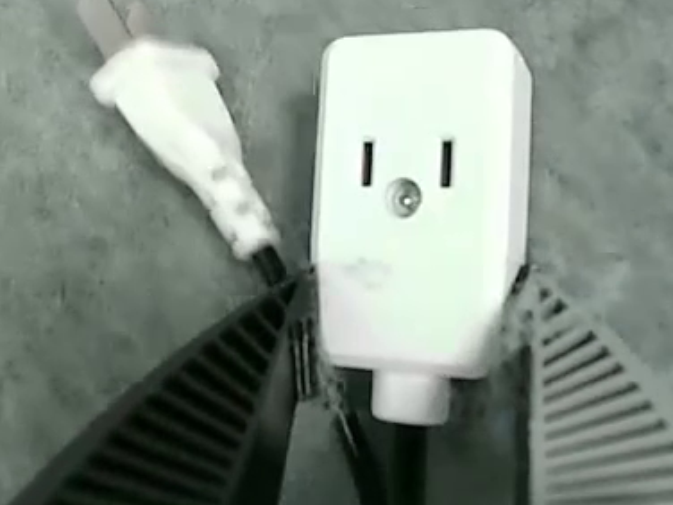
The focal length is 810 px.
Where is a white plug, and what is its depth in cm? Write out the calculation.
Location: (426, 113)
Opposite edges: (413, 423), (426, 33)
Span in pixels = sqrt((426 - 413)^2 + (423 - 33)^2) = 390 px
Real span: about 6.1 cm
Distance = focal length * real span / span in pixels = 810 * 6.1 / 390 = 12.7 cm
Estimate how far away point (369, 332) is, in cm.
12.5
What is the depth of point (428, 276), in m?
0.12
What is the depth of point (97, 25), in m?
0.16
